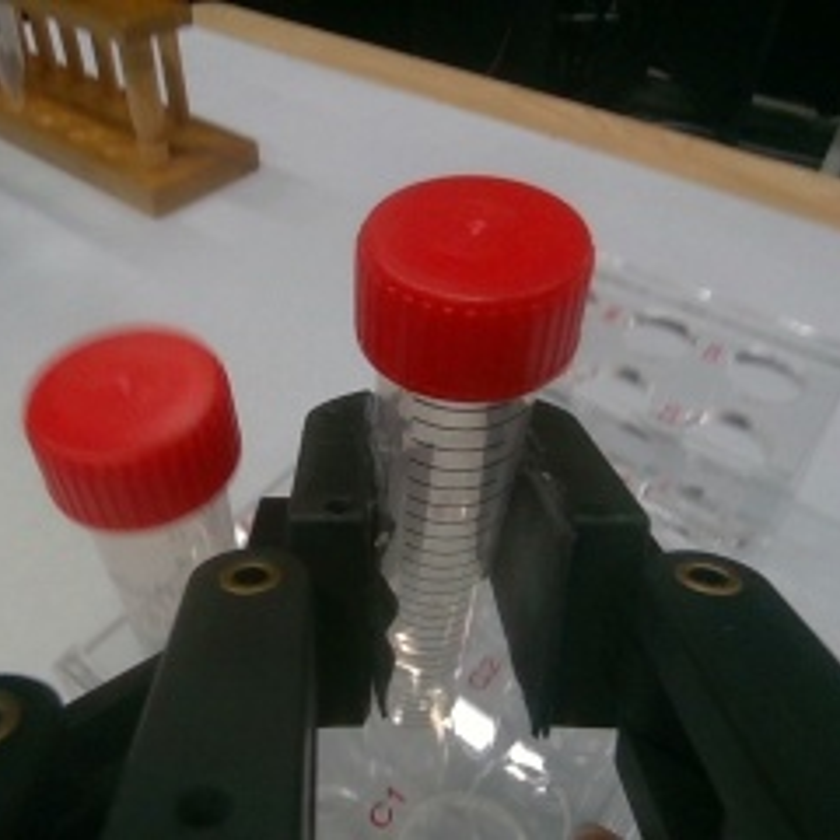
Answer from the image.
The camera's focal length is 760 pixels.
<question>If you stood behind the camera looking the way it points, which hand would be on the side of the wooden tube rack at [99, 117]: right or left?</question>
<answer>Left</answer>
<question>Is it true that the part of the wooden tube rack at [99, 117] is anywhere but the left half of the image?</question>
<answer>No</answer>
